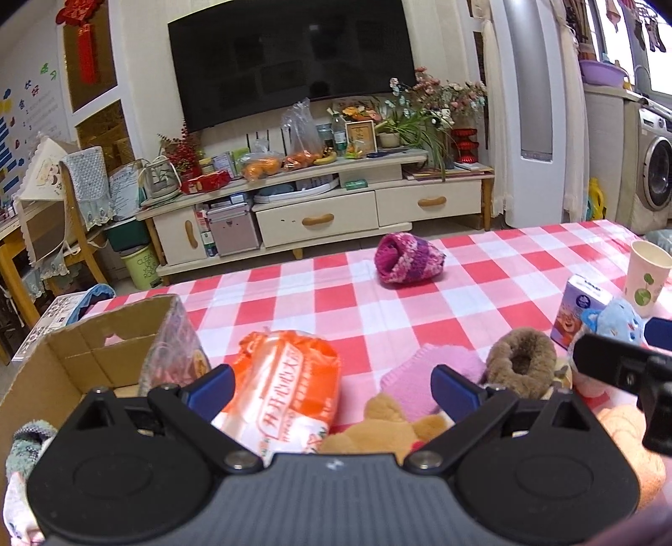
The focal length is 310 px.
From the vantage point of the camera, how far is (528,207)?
4.160ft

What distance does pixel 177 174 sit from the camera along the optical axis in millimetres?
1344

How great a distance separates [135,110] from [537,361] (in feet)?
6.424

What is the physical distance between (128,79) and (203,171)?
792mm

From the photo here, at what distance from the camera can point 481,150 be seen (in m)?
1.370

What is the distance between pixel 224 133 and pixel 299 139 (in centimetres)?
47.4

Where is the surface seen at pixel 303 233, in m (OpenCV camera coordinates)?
(-0.143, -0.270, 1.396)

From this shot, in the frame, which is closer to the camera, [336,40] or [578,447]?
[578,447]

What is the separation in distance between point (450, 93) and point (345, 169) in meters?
0.703

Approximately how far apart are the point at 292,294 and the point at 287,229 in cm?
100.4

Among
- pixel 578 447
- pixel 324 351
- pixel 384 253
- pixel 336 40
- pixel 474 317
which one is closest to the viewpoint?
pixel 578 447

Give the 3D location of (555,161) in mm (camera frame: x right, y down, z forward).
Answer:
(1024, -611, 1091)

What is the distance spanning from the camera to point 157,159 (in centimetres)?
133.5

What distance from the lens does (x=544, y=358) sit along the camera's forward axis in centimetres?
20.4

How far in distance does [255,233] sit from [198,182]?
36.6cm

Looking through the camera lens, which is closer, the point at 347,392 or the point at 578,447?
the point at 578,447

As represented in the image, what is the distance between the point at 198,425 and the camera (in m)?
0.071

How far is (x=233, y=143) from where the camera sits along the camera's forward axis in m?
1.439

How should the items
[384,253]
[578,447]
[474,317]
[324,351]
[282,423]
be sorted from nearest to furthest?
[578,447] → [282,423] → [324,351] → [474,317] → [384,253]

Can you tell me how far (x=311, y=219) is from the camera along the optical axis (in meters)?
1.351

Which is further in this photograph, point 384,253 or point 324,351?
point 384,253

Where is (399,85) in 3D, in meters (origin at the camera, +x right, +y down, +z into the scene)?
(0.316, -1.014, 1.257)

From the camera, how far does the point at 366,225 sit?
1393 mm
